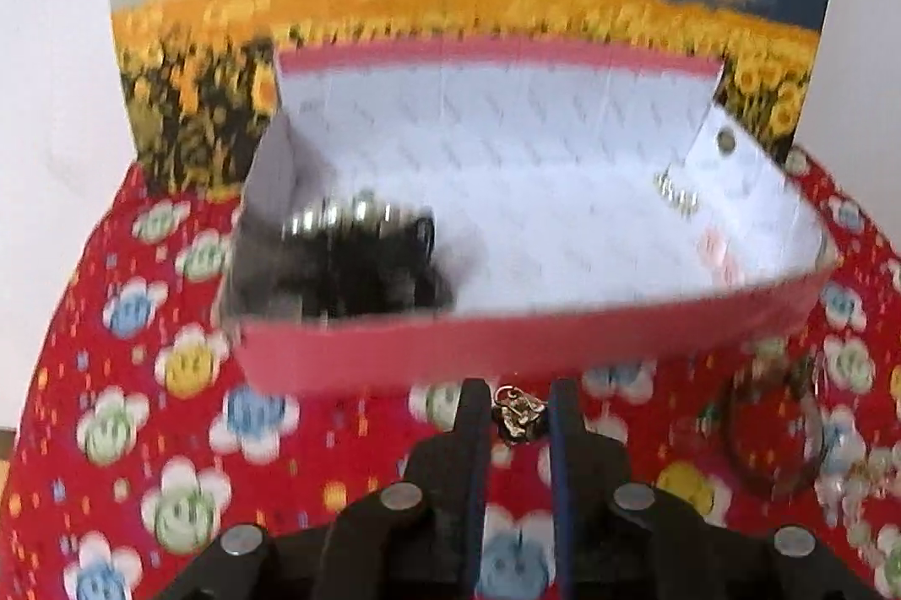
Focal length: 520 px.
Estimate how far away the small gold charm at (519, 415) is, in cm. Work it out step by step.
Actual size: about 1.4 cm
Endpoints: (517, 387), (522, 443)
Size in pixels = sqrt((522 - 517)^2 + (443 - 387)^2) = 56 px
Distance = focal length * actual size / size in pixels = 520 * 1.4 / 56 = 13.0 cm
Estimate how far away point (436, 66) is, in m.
0.272
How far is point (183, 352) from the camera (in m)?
0.204
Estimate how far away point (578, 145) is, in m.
0.335
